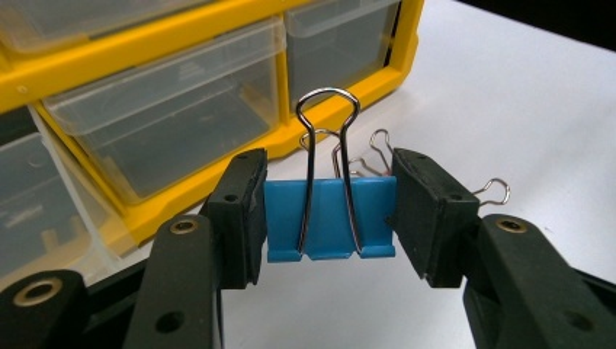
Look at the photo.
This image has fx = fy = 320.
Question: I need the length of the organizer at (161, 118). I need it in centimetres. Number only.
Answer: 11.1

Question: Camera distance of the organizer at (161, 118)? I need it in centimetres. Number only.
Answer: 16.6

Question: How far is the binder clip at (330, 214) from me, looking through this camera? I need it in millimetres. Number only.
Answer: 96

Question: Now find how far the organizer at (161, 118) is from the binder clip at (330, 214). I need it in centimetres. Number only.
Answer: 11.6

